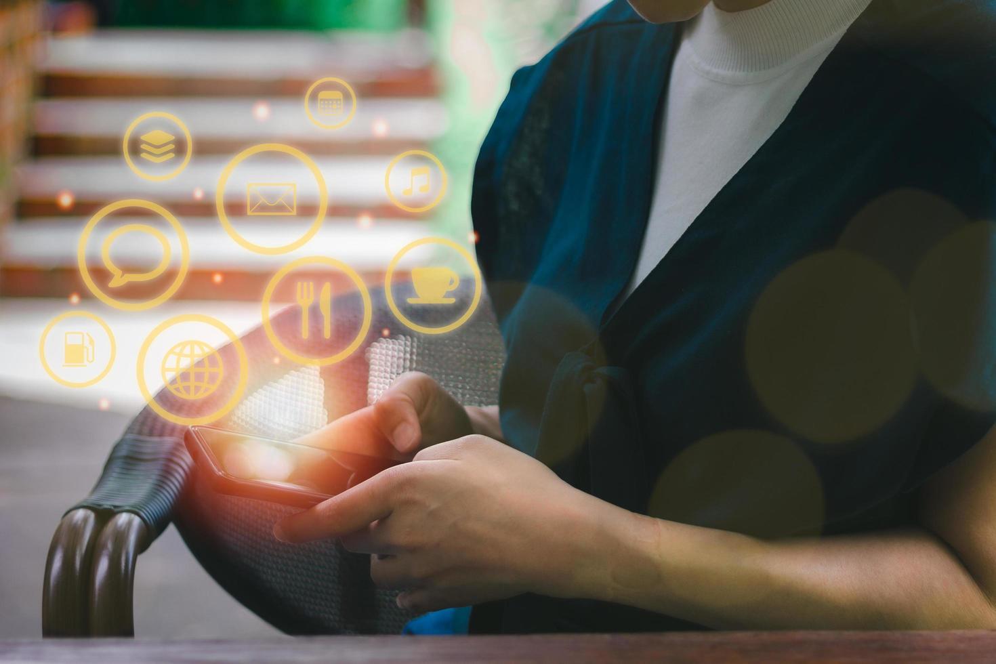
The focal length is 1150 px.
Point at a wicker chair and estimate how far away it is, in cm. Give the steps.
Position in the image: (241, 522)
Edge pixels: (46, 629), (492, 318)
Size in the image = √((492 − 46)² + (629 − 318)²) = 544 px
Actual size ≈ 43.6 cm
Depth = focal length × actual size / size in the image = 1150 × 43.6 / 544 = 92.2 cm
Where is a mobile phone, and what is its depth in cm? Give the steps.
Position in the image: (276, 466)
Edge pixels: (190, 454), (398, 462)
Size in the image = √((398 − 190)² + (462 − 454)²) = 208 px
Actual size ≈ 12.0 cm
Depth = focal length × actual size / size in the image = 1150 × 12.0 / 208 = 66.3 cm
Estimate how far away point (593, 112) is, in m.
0.85
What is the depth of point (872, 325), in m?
0.62
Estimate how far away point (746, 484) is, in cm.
64.8
